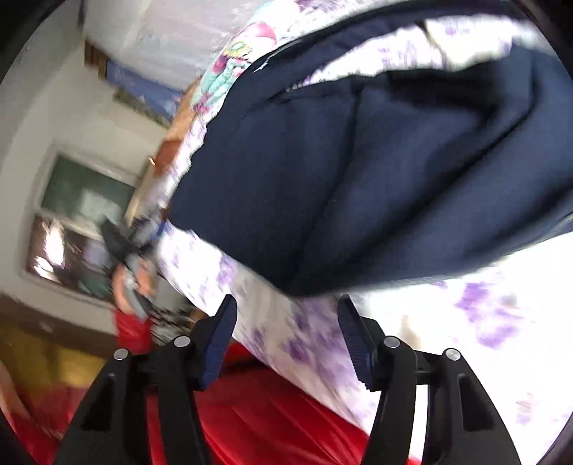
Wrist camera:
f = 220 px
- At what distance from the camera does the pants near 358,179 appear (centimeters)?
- 14.3 centimeters
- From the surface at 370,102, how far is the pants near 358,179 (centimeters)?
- 8.2 centimeters
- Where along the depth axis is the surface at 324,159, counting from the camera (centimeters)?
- 18.4 centimeters
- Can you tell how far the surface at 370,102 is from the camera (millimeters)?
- 153 millimeters
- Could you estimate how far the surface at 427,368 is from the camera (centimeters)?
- 5.9 centimeters
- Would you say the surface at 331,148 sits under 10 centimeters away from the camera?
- no
